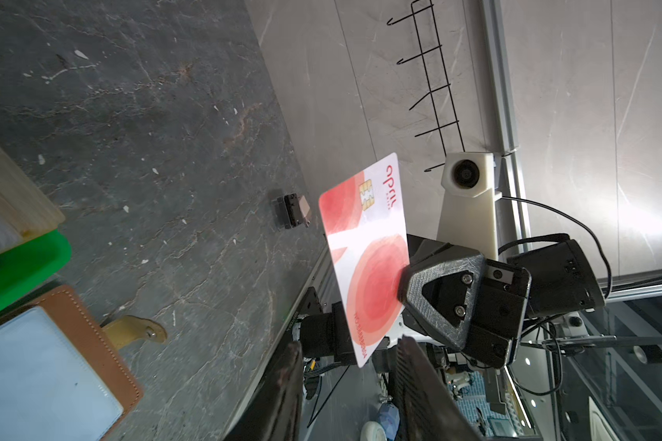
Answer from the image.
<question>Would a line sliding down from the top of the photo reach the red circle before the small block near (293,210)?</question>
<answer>no</answer>
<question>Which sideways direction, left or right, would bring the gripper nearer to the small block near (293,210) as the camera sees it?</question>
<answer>left</answer>
